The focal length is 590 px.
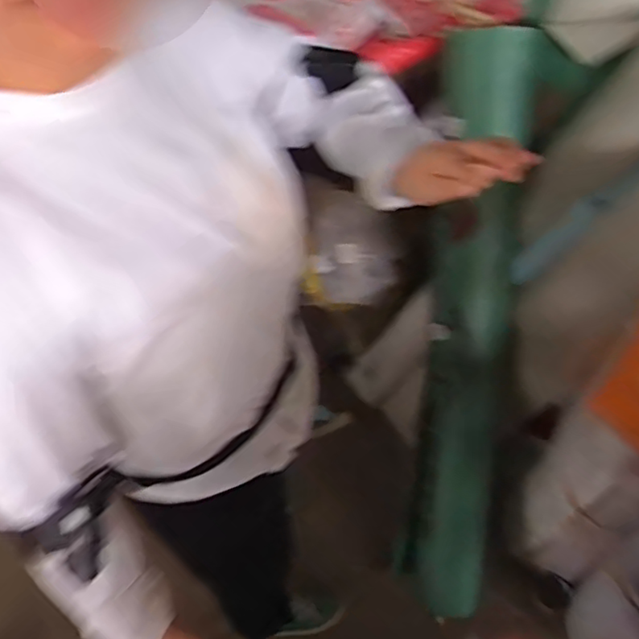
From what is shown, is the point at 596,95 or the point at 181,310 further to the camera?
the point at 596,95

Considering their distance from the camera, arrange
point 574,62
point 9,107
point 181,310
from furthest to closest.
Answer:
point 574,62 → point 181,310 → point 9,107

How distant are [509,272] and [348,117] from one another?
55.5 centimetres

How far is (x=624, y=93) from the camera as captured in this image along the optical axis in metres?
0.925

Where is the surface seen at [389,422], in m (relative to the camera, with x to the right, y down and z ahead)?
(0.191, 0.278, 1.613)

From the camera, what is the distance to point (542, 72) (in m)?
0.943

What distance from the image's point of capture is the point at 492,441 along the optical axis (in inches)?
49.61

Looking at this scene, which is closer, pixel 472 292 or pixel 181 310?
pixel 181 310

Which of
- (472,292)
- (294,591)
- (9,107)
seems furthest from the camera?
(294,591)

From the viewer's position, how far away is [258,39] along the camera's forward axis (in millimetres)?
619

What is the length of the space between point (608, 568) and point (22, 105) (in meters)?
1.185

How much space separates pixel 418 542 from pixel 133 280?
1.069 meters

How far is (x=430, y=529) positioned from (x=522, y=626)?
0.955 feet

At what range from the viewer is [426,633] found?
131.8cm

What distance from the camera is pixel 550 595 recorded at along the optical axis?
1297 mm

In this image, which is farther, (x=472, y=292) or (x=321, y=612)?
(x=321, y=612)

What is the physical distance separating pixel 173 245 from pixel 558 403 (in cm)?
93.7

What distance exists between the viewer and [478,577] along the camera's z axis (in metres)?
1.313

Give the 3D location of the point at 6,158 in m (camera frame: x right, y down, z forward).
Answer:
(-0.214, -0.111, 0.408)

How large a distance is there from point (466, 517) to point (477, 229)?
648 millimetres

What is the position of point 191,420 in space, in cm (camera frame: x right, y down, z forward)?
(-11.9, 9.3, 55.0)

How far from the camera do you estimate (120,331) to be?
0.468 metres

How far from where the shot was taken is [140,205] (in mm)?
470
